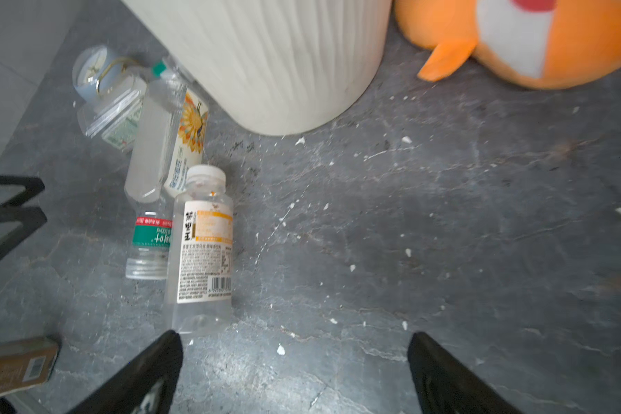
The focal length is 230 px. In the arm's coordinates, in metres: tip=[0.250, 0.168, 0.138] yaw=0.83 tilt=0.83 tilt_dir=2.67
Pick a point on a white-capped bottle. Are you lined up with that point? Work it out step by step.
White-capped bottle: at (198, 285)
Where the gripper would land if it went straight down: (333, 314)
Gap right in the image ≈ -0.107 m
Gap up in the image ≈ 0.023 m
Image right, in the arm's axes = (cos(yaw), sin(yaw)) = (cos(0.83), sin(0.83)) = (0.675, 0.738)
Image up, in the arm's axes = (-sin(yaw), cos(yaw)) = (-0.738, 0.675)
Move = gap right · image right + gap up · image up = -0.107 · (0.675, 0.738) + 0.023 · (-0.738, 0.675) = (-0.089, -0.063) m
Target = tip + move = (0.250, 0.168) + (-0.089, -0.063) = (0.161, 0.105) m
Distance to move = √((-0.089)² + (-0.063)²) = 0.109 m
Lined up (within 0.02 m)? 0.109 ≥ 0.02, so no
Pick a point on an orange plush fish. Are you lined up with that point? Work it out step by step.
Orange plush fish: at (547, 44)
Where the gripper would land if it went straight down: (333, 314)
Gap right in the image ≈ 0.163 m
Gap up in the image ≈ 0.167 m
Image right, in the arm's axes = (cos(yaw), sin(yaw)) = (cos(0.83), sin(0.83)) = (0.675, 0.738)
Image up, in the arm's axes = (-sin(yaw), cos(yaw)) = (-0.738, 0.675)
Move = gap right · image right + gap up · image up = 0.163 · (0.675, 0.738) + 0.167 · (-0.738, 0.675) = (-0.013, 0.233) m
Target = tip + move = (0.250, 0.168) + (-0.013, 0.233) = (0.237, 0.401) m
Distance to move = √((-0.013)² + 0.233²) = 0.233 m
Lined up (within 0.02 m)? 0.233 ≥ 0.02, so no
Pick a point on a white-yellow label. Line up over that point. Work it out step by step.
White-yellow label: at (205, 262)
Where the gripper would land if it went straight down: (333, 314)
Gap right in the image ≈ -0.103 m
Gap up in the image ≈ 0.041 m
Image right, in the arm's axes = (cos(yaw), sin(yaw)) = (cos(0.83), sin(0.83)) = (0.675, 0.738)
Image up, in the arm's axes = (-sin(yaw), cos(yaw)) = (-0.738, 0.675)
Move = gap right · image right + gap up · image up = -0.103 · (0.675, 0.738) + 0.041 · (-0.738, 0.675) = (-0.100, -0.048) m
Target = tip + move = (0.250, 0.168) + (-0.100, -0.048) = (0.150, 0.120) m
Distance to move = √((-0.100)² + (-0.048)²) = 0.111 m
Already lined up (within 0.02 m)? 0.111 ≥ 0.02, so no
